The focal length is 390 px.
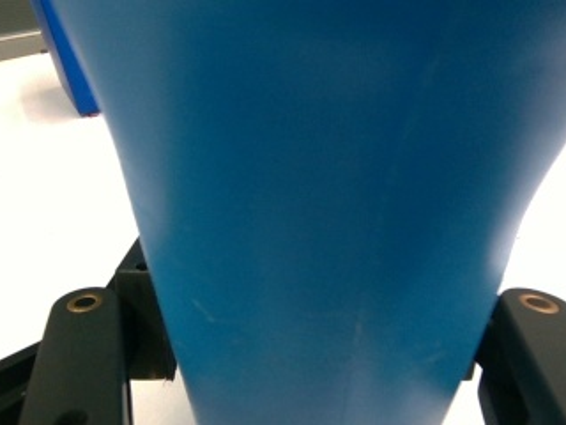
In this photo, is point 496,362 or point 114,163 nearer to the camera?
point 496,362

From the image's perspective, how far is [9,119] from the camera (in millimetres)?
339

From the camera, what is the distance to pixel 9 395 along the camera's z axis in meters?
0.06

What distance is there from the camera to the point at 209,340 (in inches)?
2.44

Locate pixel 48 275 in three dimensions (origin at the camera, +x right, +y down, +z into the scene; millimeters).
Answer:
(-128, 34, 198)

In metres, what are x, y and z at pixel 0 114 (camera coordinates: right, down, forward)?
(-0.275, -0.096, 0.348)

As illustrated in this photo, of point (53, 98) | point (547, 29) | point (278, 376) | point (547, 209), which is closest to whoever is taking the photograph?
point (547, 29)

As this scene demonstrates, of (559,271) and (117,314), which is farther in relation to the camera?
(559,271)

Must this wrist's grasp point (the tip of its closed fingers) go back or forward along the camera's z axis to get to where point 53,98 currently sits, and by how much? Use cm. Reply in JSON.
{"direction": "forward", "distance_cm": 26.0}

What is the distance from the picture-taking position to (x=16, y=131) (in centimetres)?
31.9

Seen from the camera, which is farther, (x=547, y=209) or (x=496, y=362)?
(x=547, y=209)

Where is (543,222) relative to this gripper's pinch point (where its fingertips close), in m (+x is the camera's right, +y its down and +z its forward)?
(0.152, -0.003, 0.123)

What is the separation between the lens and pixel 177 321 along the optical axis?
0.209 feet

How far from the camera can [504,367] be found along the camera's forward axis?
0.07 m

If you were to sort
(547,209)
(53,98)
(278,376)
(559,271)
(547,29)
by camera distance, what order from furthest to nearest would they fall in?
(53,98) → (547,209) → (559,271) → (278,376) → (547,29)

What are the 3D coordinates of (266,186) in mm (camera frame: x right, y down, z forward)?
(-2, -3, 44)

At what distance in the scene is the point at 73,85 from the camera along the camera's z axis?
32.2cm

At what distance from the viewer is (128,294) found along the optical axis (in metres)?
0.08

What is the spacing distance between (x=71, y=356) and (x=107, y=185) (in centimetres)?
22.7

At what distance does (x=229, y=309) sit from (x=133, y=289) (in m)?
0.03

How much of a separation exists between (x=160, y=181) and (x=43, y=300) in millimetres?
182

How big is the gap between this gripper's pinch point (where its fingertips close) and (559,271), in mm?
172

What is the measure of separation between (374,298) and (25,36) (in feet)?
9.32

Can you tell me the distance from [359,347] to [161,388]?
4.98 inches

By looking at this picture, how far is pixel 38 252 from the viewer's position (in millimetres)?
211

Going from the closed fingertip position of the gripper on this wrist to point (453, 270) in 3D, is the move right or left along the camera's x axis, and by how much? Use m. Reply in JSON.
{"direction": "right", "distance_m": 0.024}
